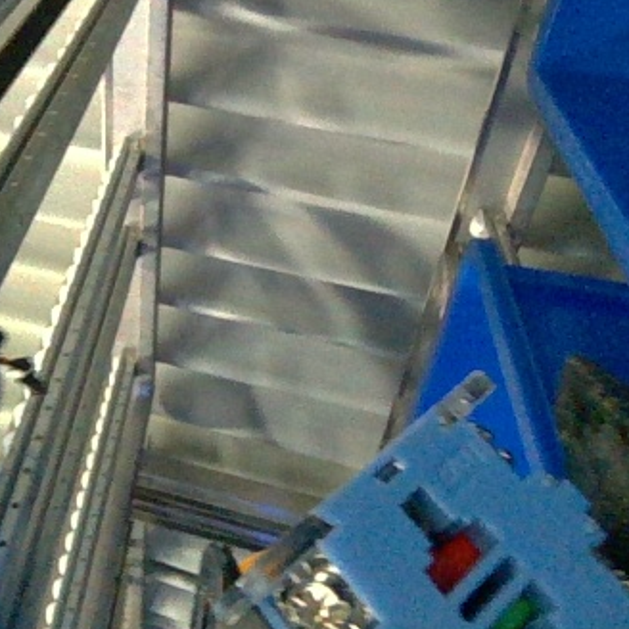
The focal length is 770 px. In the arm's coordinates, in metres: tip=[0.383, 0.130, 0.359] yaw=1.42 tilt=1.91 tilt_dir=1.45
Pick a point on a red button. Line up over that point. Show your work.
Red button: at (459, 568)
Spot straight below the gripper: (457, 423)
Error right in the picture ≈ -0.019 m
Error up in the picture ≈ 0.002 m
Picture right, in the arm's axes = (cos(yaw), sin(yaw)) = (cos(1.42), sin(1.42)) = (0.150, 0.989)
Picture up, in the arm's axes = (-sin(yaw), cos(yaw)) = (-0.989, 0.150)
Move = error right * picture right + error up * picture up = -0.019 * (0.150, 0.989) + 0.002 * (-0.989, 0.150) = (-0.005, -0.018) m
New position = tip + move = (0.383, 0.130) + (-0.005, -0.018) = (0.378, 0.112) m
Distance to move = sqrt((-0.005)^2 + (-0.018)^2) = 0.019 m
Lined up already (within 0.02 m)? 0.019 < 0.02, so yes
